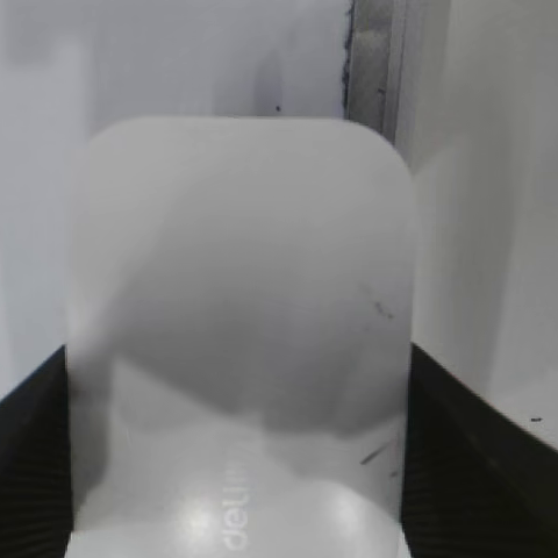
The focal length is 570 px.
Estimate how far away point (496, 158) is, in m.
0.169
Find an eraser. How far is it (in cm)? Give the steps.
Location: (240, 291)
Edges: (68, 337), (409, 339)
Span in the image = sqrt((409 - 68)^2 + (339 - 337)^2) = 341 px
True span ≈ 6.0 cm
Distance from the camera = focal length * true span / span in the image = 570 * 6.0 / 341 = 10.0 cm
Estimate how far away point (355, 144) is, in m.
0.097
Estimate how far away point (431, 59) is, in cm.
16.2
